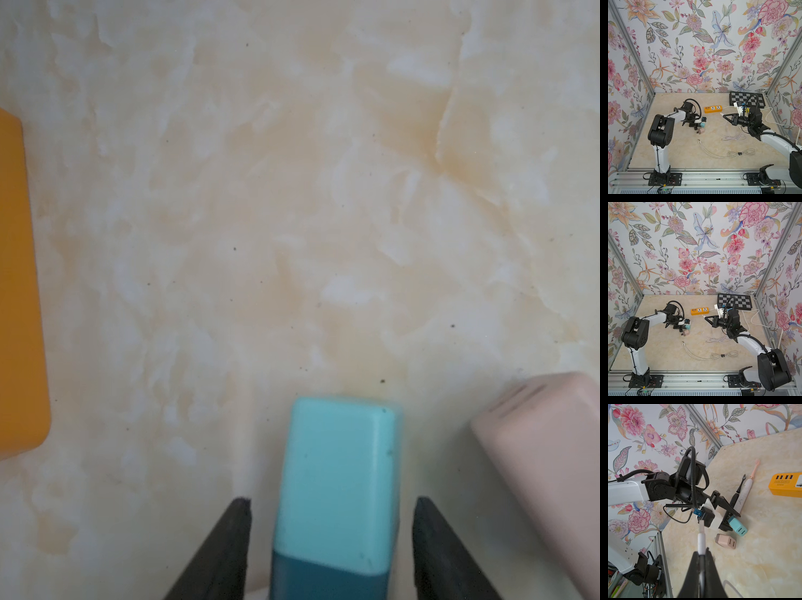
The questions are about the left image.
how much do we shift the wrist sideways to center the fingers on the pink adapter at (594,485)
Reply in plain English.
Should be 4.8 centimetres right.

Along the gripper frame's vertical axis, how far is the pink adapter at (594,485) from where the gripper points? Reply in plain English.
Looks like 3.1 centimetres up.

